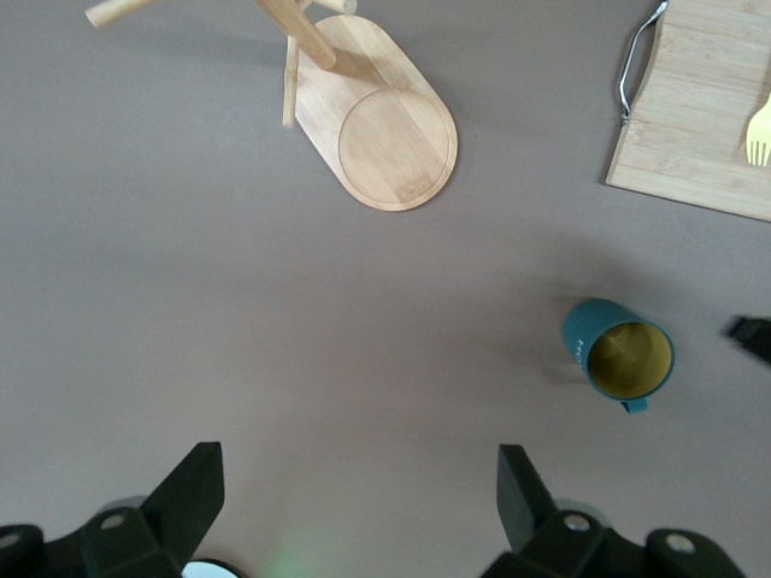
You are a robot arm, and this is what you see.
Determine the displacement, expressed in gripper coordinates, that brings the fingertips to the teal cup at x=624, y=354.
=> 26.7 cm to the right, then 3.4 cm down, then 34.2 cm forward
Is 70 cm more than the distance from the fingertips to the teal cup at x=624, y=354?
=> yes
